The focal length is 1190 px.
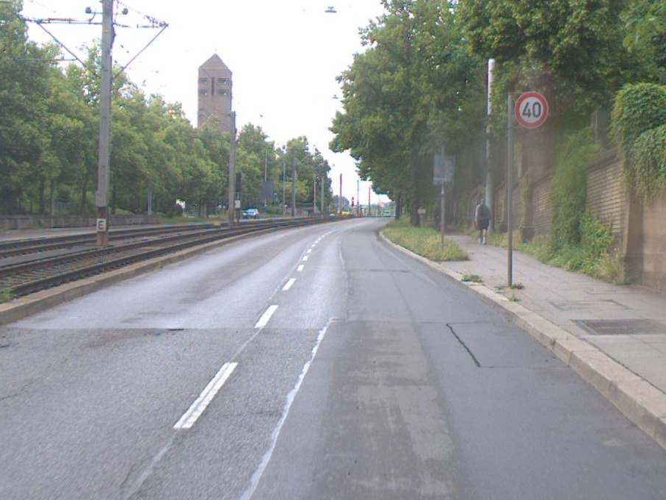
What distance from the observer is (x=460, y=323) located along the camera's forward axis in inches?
564

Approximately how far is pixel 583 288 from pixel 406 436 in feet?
36.7

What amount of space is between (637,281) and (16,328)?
10351 mm

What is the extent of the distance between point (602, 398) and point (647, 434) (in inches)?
59.9

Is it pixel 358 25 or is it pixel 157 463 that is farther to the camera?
pixel 358 25

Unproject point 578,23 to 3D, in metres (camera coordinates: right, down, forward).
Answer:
(8.42, -7.40, 39.84)

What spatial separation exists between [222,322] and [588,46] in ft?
97.2

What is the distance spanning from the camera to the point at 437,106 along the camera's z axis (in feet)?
250

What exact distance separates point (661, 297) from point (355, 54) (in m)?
63.9

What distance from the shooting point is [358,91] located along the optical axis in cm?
7805

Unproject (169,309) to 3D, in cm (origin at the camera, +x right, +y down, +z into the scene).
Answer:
(-221, 76, 1633)

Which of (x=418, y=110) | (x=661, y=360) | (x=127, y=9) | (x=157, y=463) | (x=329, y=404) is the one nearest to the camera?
(x=157, y=463)

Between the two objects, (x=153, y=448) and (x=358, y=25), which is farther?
(x=358, y=25)

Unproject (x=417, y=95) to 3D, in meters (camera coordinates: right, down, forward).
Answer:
(5.62, -9.74, 78.17)

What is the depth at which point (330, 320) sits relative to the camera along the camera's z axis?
1471 cm

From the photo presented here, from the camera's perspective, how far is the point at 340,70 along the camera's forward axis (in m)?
79.7

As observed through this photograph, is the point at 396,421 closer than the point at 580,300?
Yes

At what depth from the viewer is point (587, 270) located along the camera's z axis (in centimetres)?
2339

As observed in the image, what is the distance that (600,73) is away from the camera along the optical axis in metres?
41.8

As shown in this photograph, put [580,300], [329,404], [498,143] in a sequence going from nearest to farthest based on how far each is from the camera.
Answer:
[329,404]
[580,300]
[498,143]

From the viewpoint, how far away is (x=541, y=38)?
4116cm

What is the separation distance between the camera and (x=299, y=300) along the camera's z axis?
17.4 m

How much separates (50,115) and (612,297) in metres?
66.5
